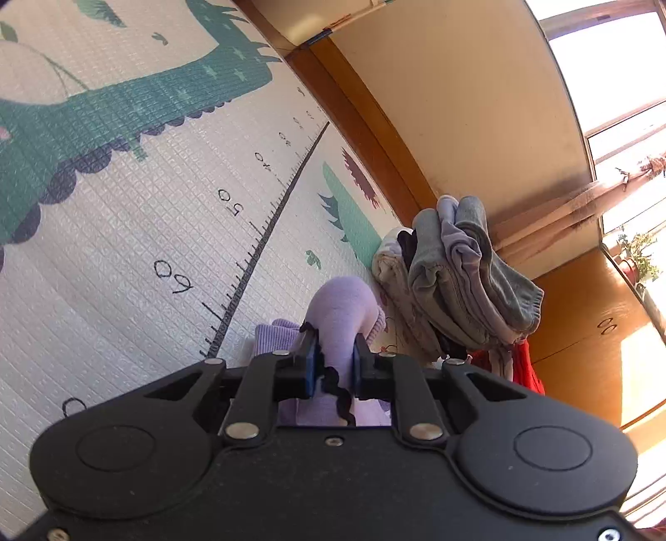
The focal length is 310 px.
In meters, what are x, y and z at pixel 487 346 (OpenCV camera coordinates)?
(0.258, 0.132, 0.465)

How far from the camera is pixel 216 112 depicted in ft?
0.917

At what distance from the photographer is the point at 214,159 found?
24.8cm

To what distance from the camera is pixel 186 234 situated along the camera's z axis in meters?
0.192

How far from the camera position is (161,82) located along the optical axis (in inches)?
8.54

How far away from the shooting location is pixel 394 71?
1.086 meters

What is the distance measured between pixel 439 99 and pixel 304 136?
3.203ft

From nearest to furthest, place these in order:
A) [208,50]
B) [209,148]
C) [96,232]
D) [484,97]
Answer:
[96,232] < [209,148] < [208,50] < [484,97]

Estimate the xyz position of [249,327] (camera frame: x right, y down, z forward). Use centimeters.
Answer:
(-5.9, 4.1, 21.0)

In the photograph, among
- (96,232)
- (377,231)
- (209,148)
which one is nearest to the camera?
(96,232)

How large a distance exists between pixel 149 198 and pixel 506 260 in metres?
1.556

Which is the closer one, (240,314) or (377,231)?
(240,314)

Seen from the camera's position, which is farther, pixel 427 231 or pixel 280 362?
pixel 427 231

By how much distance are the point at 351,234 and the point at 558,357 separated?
140.6cm

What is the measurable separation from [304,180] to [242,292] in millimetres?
223

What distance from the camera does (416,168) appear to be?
4.387 ft

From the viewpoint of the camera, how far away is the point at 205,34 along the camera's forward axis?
1.070 feet

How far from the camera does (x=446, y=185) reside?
1.375 meters

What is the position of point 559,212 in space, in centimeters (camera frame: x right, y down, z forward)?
(110.5, -27.5, 120.9)

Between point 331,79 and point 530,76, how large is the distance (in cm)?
91.0

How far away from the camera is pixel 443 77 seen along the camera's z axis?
3.520ft

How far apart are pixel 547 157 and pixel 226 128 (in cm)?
154.2

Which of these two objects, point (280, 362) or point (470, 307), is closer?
point (280, 362)
